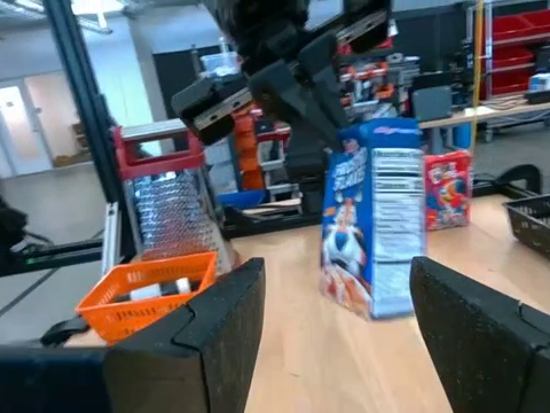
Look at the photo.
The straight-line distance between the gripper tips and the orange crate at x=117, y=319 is 41.0cm.
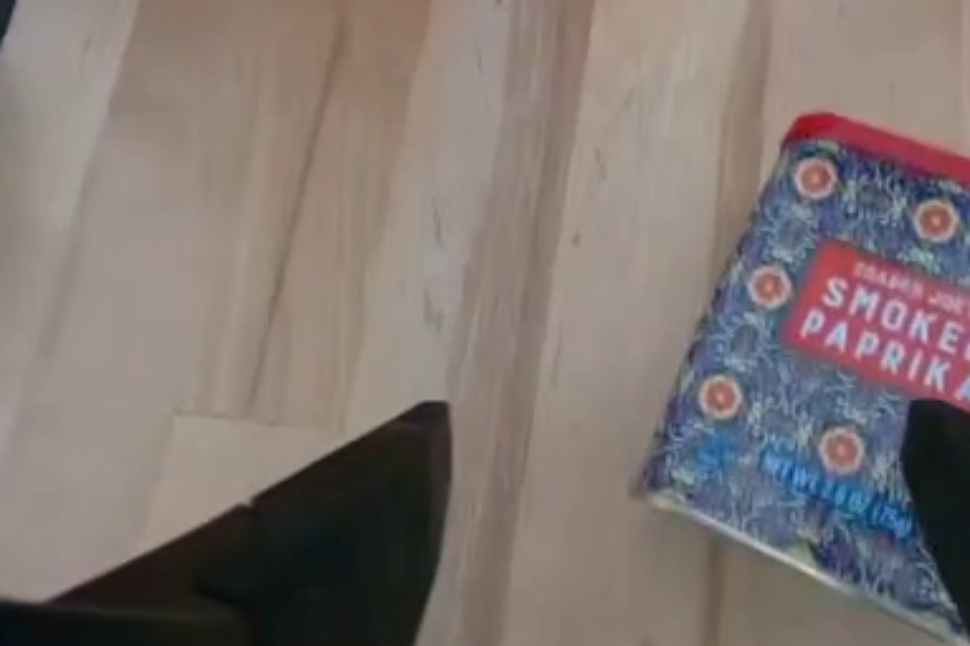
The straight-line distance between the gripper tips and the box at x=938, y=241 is 6.7cm.
